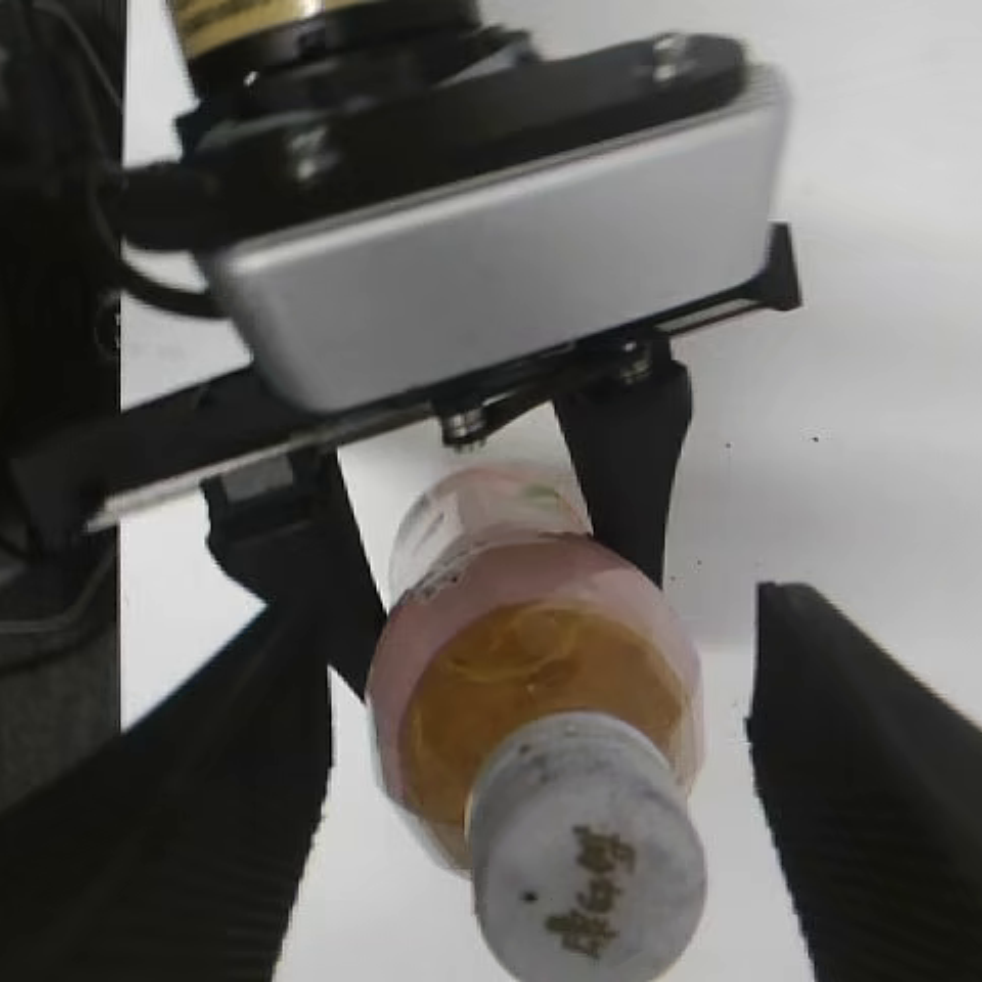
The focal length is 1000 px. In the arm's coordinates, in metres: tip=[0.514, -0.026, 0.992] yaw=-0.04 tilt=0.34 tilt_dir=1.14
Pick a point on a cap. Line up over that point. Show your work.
Cap: at (584, 860)
Spot straight below the gripper: (504, 568)
Error right in the picture ≈ 0.003 m
Error up in the picture ≈ -0.022 m
Picture right, in the arm's axes = (cos(yaw), sin(yaw)) = (cos(-0.04), sin(-0.04)) = (0.999, -0.040)
Picture up, in the arm's axes = (-sin(yaw), cos(yaw)) = (0.040, 0.999)
Move = error right · picture right + error up · picture up = 0.003 · (0.999, -0.040) + (-0.022) · (0.040, 0.999) = (0.002, -0.022) m
Goal = tip + move = (0.514, -0.026) + (0.002, -0.022) = (0.516, -0.048) m
Distance to move = √(0.002² + (-0.022)²) = 0.022 m
Already lined up (within 0.02 m)? 0.022 ≥ 0.02, so no
